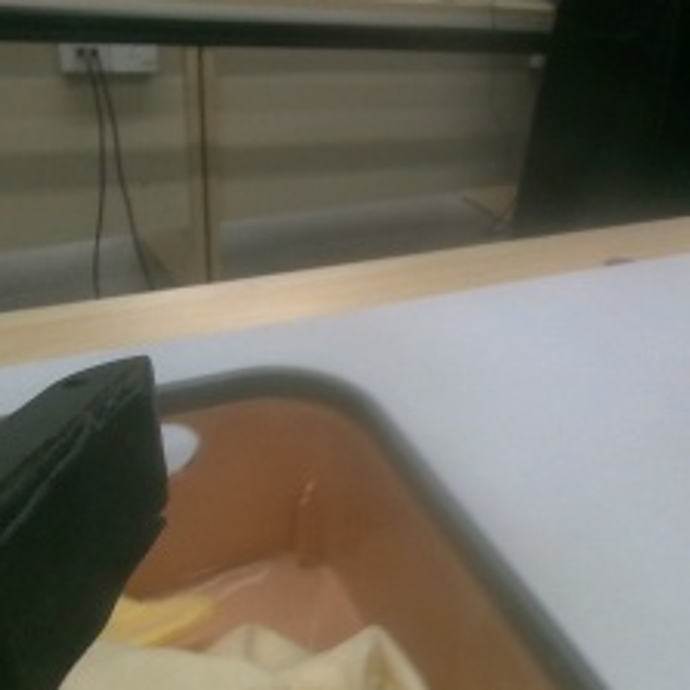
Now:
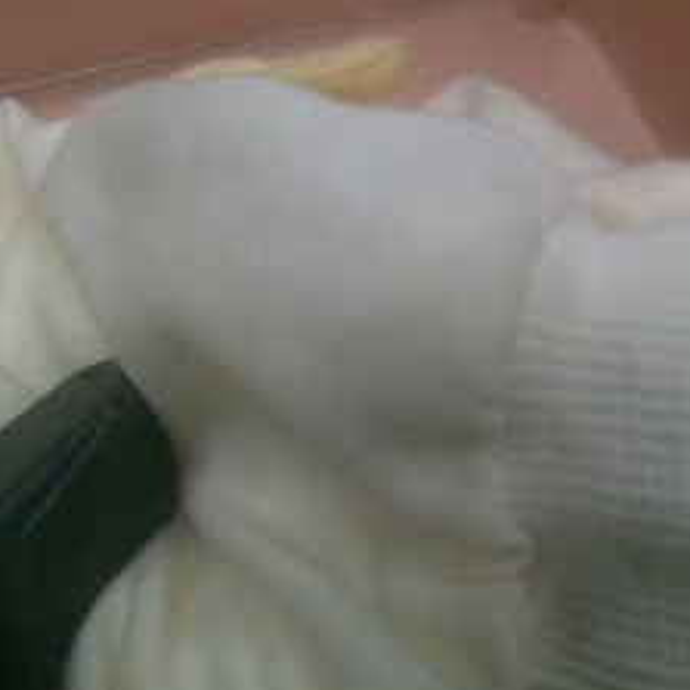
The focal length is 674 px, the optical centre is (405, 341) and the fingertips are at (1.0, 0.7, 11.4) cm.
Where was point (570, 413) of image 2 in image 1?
out of view
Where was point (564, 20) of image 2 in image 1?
[323, 566]
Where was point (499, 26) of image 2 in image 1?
[287, 573]
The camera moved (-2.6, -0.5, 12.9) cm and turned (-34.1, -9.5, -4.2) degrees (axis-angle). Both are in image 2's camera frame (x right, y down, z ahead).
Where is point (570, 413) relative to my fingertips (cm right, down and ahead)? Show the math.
Same point in image 1: out of view, so can't triangulate
Depth by eye ≈ 5.5 cm
Right of the camera = (x - centre x) * depth / focal length = (570 - 405) * 5.5 / 674 = 1.3 cm
Down from the camera = (y - centre y) * depth / focal length = (413 - 341) * 5.5 / 674 = 0.6 cm
From the fingertips = (right, down, depth) - fingertips = (1.3, 0.6, 5.5) - (1.0, 0.7, 11.4) = (0.3, -0.1, -5.9) cm
Is that point where the fingertips would close? no
